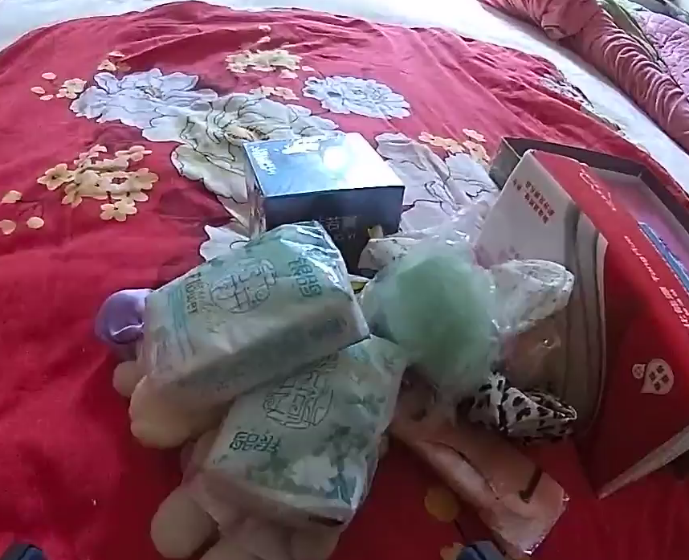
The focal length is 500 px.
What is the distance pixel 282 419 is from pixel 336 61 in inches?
20.24

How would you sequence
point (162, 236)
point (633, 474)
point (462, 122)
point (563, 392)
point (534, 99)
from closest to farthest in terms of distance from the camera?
1. point (633, 474)
2. point (563, 392)
3. point (162, 236)
4. point (462, 122)
5. point (534, 99)

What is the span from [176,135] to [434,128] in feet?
0.768

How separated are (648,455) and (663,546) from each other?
9.2 centimetres

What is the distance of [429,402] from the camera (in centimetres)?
20.7

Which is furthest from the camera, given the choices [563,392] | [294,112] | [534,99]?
[534,99]

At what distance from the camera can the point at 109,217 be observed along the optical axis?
296 millimetres

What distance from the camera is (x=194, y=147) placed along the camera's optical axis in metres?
0.372

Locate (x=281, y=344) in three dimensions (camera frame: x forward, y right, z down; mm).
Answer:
(158, -20, 21)

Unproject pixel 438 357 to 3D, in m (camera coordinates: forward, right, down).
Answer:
(0.189, 0.037, 0.029)

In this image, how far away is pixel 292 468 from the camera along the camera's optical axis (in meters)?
0.153

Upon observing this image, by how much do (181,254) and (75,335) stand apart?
8.3 cm

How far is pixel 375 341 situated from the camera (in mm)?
186

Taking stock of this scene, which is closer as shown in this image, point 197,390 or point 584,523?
point 197,390

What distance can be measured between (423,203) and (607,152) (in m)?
0.340

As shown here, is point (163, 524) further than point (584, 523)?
No

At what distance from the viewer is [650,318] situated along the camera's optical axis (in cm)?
20.2

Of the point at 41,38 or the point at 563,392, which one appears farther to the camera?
the point at 41,38

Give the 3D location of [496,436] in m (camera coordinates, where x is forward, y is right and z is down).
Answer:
(0.208, 0.071, 0.066)

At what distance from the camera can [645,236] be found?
10.06 inches

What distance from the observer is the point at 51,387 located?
208 millimetres

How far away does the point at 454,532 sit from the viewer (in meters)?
0.192

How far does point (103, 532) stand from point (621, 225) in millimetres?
301
